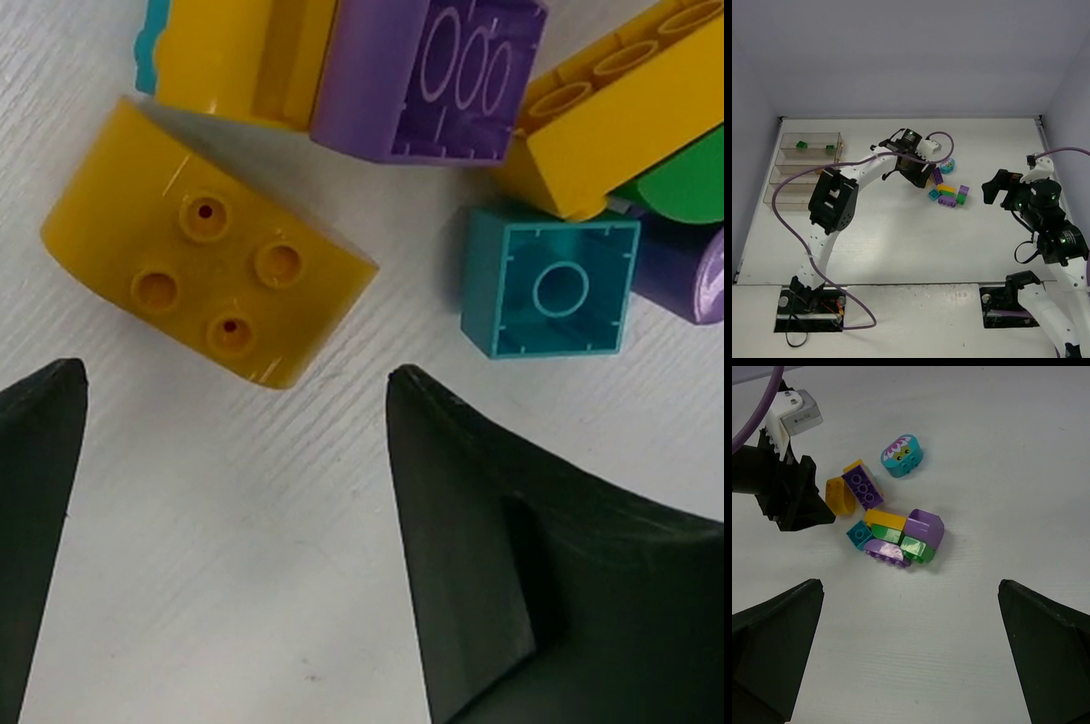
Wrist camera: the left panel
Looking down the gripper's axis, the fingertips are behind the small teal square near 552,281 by 25 mm.
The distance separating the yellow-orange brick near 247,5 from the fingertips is 76 mm.
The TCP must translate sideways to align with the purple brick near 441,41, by 32 mm right.
